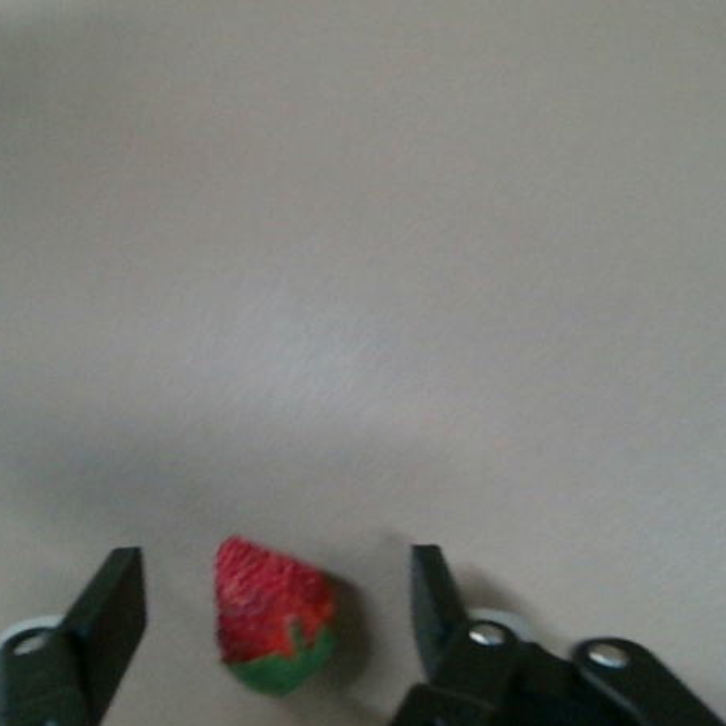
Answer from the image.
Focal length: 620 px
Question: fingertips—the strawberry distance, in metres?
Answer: About 0.007 m straight-line.

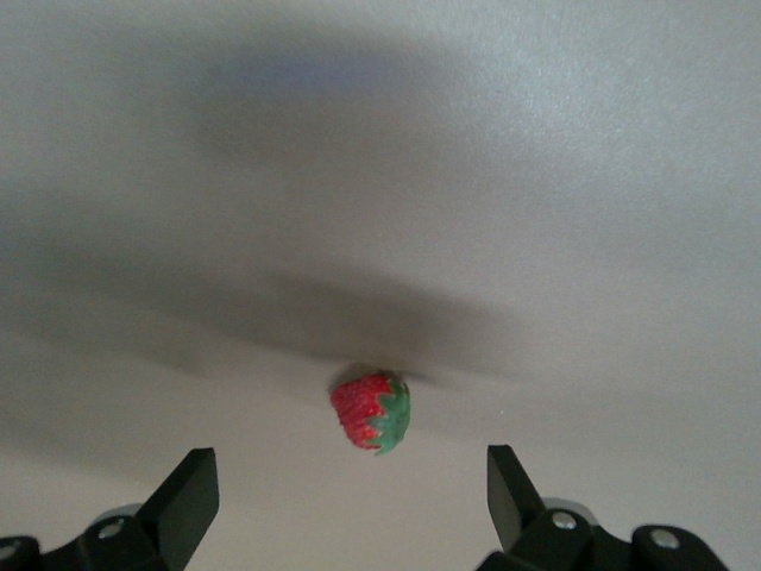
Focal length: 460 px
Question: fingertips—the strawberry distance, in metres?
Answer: About 0.026 m straight-line.

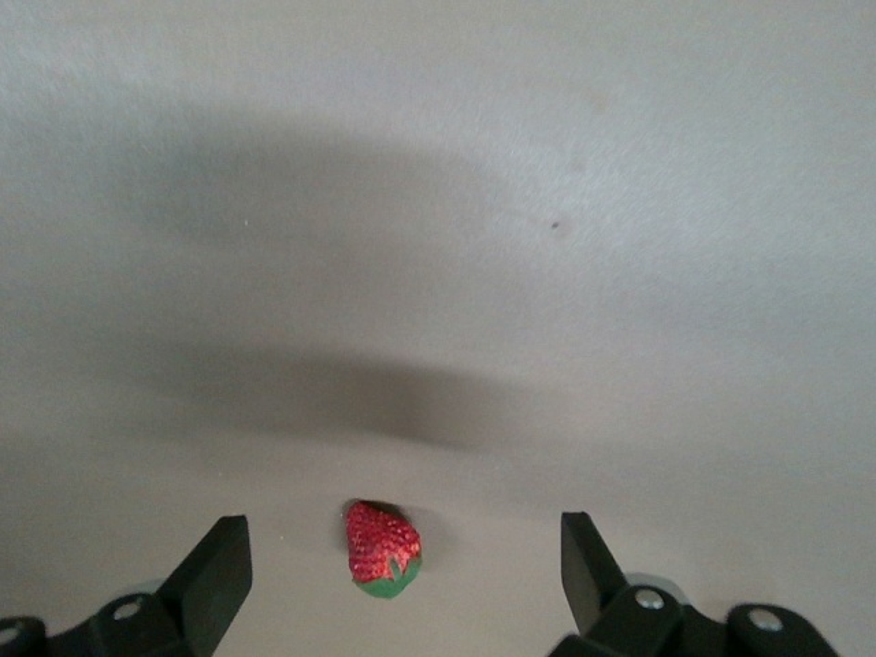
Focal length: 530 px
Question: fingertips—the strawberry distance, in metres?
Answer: About 0.054 m straight-line.

